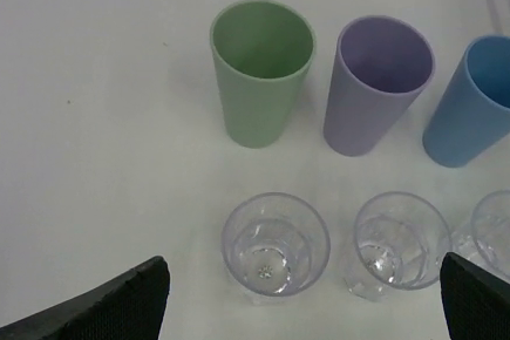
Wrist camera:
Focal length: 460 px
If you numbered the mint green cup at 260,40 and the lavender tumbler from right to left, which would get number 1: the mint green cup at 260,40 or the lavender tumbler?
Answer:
The lavender tumbler.
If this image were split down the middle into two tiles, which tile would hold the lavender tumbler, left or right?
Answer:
Right.
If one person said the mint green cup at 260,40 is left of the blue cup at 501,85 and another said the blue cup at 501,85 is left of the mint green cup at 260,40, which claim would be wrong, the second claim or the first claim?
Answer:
The second claim.
